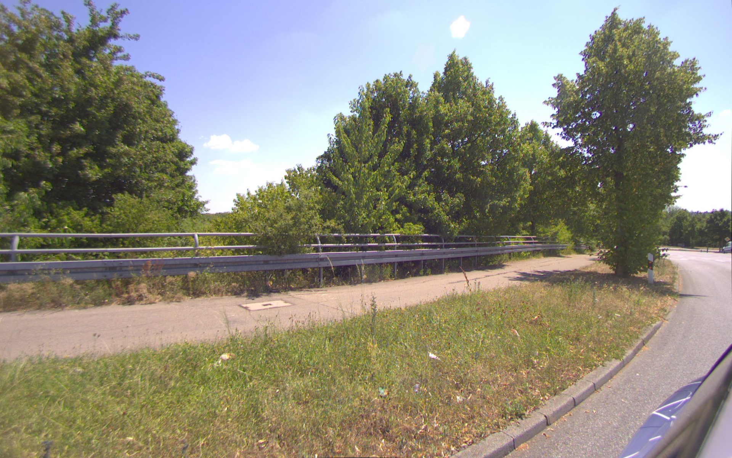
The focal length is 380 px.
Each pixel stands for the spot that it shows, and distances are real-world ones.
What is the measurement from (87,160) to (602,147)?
14.7 meters

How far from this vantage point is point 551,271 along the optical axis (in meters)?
12.9

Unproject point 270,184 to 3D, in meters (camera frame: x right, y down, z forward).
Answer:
(-2.27, -0.97, 9.48)

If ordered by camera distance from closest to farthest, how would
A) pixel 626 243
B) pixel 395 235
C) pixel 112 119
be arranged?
1. pixel 112 119
2. pixel 395 235
3. pixel 626 243

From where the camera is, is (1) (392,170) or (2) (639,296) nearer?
(2) (639,296)

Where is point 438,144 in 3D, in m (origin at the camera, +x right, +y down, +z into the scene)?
(2.78, -2.77, 13.66)

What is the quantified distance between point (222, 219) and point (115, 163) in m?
2.79

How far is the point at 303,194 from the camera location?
7.89 meters

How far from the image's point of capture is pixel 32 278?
18.7 feet

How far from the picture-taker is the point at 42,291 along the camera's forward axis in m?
5.69

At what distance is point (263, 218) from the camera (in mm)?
8646

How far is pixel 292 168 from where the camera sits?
1004 centimetres

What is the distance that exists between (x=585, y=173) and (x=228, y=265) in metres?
10.8

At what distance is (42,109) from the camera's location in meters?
8.17

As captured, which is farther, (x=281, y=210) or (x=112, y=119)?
(x=112, y=119)

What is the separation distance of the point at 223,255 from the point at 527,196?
889 inches

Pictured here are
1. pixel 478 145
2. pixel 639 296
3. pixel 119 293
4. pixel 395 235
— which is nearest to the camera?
pixel 119 293

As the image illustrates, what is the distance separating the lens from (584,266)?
15.2 m

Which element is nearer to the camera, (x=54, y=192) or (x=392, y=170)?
(x=54, y=192)

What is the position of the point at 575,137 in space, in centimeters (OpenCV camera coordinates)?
(744, -289, 1316)

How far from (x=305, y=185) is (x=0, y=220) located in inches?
225

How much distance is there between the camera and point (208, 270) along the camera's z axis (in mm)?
7076

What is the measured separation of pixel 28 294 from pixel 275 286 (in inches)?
156
